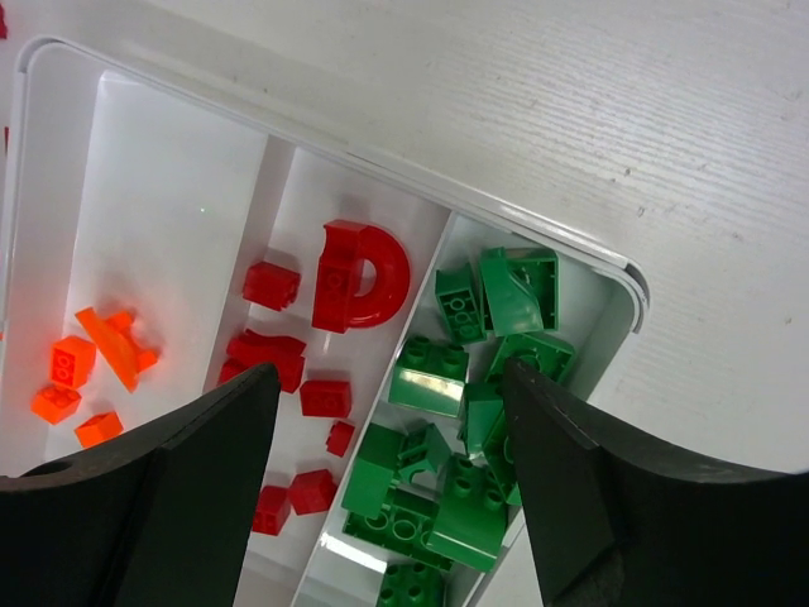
Query: If the items were listed from top to bottom as they appear in the image, would the small red lego at x=312, y=490 come before the small green lego at x=427, y=378?
Result: No
Query: Turn the image upside down: which of the small green lego at x=427, y=378 or the small red lego at x=312, y=490 would now appear lower?
Result: The small green lego
